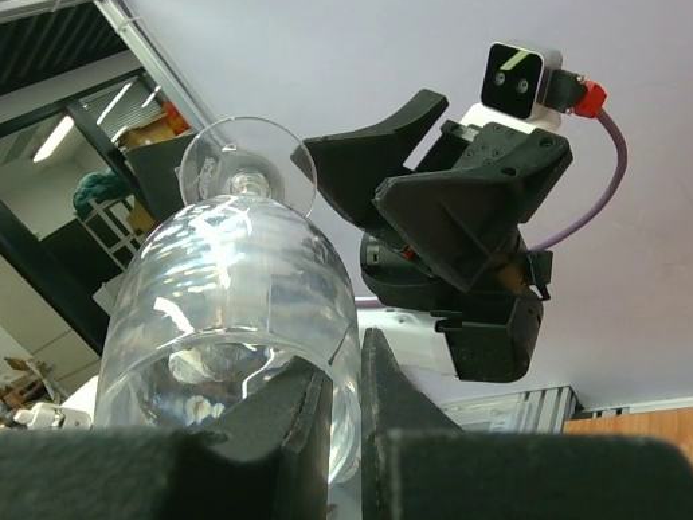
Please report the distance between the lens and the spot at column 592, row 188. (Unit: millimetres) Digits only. 636
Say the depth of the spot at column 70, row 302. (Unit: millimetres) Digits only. 3857
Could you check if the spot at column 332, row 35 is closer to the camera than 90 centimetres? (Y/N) Y.
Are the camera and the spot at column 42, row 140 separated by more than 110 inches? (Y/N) Y.
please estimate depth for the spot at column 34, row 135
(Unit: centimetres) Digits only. 413.1
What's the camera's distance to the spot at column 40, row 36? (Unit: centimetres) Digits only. 356.2
